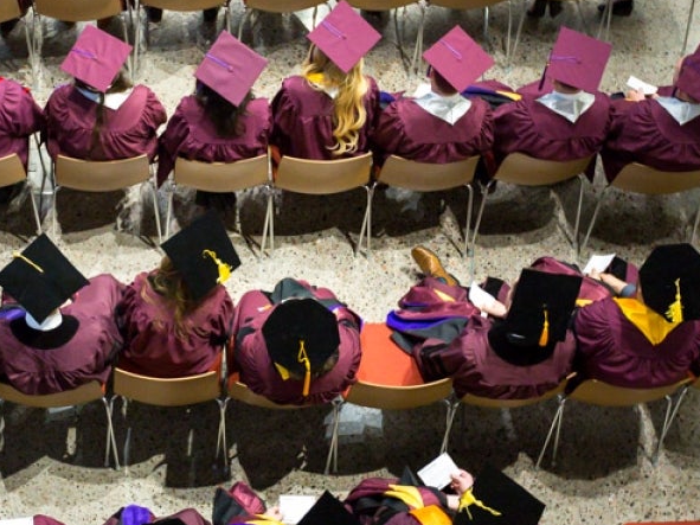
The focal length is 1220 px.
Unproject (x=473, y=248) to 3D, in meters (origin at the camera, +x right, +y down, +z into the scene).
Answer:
(0.59, -0.07, 6.00)

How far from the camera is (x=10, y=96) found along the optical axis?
535cm

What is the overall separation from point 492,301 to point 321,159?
40.0 inches

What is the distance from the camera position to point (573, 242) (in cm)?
610

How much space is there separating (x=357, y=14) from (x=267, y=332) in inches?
58.2

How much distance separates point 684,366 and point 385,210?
1.72 metres

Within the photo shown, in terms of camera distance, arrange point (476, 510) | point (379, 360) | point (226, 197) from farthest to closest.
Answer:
point (226, 197), point (379, 360), point (476, 510)

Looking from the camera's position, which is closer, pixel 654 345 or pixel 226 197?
pixel 654 345

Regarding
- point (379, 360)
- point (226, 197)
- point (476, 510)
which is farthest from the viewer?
point (226, 197)

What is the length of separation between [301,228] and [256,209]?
0.80 feet

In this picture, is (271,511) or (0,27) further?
(0,27)

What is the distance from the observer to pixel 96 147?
5.35 meters

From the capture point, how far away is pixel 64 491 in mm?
5017

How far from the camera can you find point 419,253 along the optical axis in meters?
5.76

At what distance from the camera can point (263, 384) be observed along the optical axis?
474 cm

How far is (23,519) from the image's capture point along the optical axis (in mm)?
4434

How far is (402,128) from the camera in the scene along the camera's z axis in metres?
5.48

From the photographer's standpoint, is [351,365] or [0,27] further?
[0,27]

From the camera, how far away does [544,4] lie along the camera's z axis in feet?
23.2

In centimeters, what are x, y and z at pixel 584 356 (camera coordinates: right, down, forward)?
(93, 37, 500)

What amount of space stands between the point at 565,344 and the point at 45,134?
8.14 feet

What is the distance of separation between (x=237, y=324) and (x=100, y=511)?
0.97 meters

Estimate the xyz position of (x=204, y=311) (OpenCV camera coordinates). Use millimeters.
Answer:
(-568, 190, 4725)
